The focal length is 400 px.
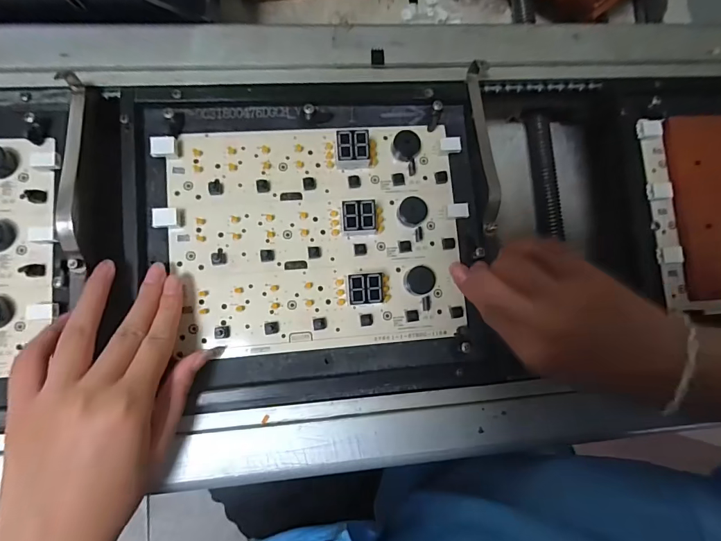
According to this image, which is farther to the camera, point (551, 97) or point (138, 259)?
point (551, 97)

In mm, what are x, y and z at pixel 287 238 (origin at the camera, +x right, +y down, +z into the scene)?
(-55, -24, 297)

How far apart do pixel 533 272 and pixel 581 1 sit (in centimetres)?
32.2

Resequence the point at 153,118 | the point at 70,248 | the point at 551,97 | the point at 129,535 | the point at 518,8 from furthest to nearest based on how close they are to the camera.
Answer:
the point at 129,535 > the point at 518,8 > the point at 551,97 > the point at 153,118 > the point at 70,248

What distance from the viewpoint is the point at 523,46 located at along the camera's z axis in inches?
12.92

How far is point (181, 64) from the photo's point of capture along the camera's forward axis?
305 millimetres

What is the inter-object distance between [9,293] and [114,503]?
0.167 m

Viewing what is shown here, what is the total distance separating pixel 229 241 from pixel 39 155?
0.146 m

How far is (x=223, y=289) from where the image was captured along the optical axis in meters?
0.287

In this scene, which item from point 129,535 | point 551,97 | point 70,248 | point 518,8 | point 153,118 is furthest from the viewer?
point 129,535

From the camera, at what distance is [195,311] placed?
28.3 centimetres

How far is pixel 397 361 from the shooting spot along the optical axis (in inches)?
11.59

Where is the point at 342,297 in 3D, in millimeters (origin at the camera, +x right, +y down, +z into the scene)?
(-14, 20, 295)

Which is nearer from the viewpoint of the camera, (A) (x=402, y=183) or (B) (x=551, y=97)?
(A) (x=402, y=183)

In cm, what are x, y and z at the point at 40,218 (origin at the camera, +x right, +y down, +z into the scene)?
(-22.6, -3.7, 28.1)

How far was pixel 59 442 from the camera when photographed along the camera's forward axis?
0.656 feet

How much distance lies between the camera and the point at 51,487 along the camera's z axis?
0.198 metres

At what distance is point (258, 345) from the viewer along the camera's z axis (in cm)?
28.4

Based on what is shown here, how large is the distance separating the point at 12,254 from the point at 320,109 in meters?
0.241

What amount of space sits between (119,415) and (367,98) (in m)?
0.272

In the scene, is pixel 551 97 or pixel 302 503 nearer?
pixel 551 97

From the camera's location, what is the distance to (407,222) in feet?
0.998

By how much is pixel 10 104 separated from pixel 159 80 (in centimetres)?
10.0
